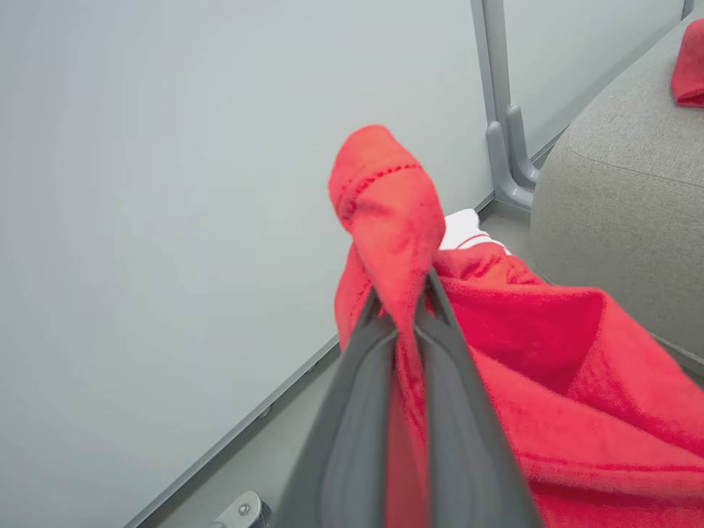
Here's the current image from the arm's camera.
the spot at pixel (246, 24) depth	38.5 cm
the spot at pixel (97, 279) depth	41.5 cm
the spot at pixel (48, 251) depth	37.8 cm
the spot at pixel (532, 240) depth	52.6 cm
